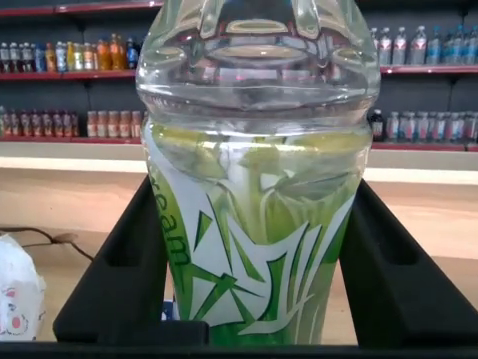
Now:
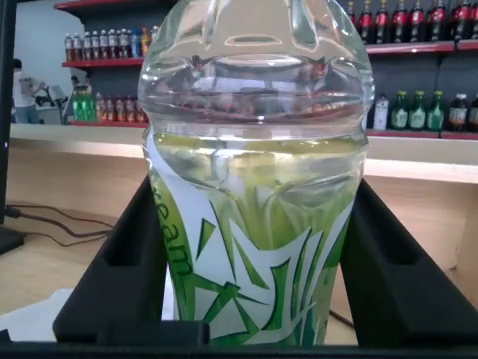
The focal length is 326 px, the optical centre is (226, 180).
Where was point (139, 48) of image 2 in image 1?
[44, 63]
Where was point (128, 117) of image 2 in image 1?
[35, 131]
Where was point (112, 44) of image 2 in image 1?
[14, 58]
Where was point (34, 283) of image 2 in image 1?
out of view
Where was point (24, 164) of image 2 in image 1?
out of view
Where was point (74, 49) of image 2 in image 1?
out of view
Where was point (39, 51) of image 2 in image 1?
out of view
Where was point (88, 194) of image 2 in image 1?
out of view
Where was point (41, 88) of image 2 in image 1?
out of view
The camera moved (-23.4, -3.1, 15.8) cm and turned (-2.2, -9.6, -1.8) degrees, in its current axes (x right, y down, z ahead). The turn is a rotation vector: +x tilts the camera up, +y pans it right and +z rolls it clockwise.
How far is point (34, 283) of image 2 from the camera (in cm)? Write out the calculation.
In image 1: out of view, so can't triangulate
Depth by eye ≈ 43.0 cm
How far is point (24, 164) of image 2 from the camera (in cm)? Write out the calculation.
In image 1: out of view, so can't triangulate
Depth by eye ≈ 66.6 cm
